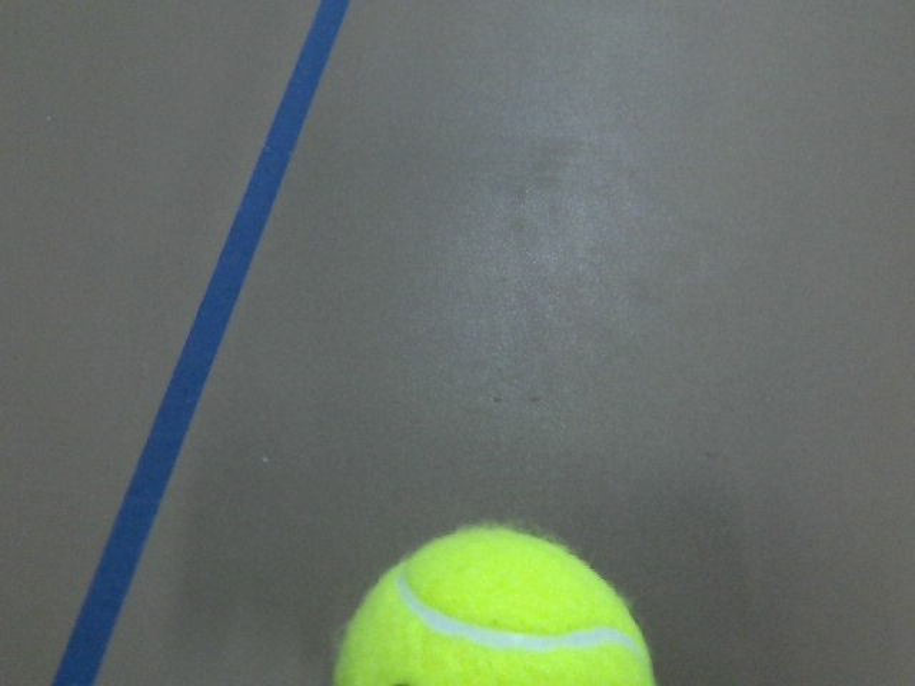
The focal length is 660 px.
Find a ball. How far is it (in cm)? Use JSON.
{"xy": [491, 606], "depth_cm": 13.2}
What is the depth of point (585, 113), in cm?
24.0
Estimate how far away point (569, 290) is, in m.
0.216
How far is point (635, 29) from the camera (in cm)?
25.4
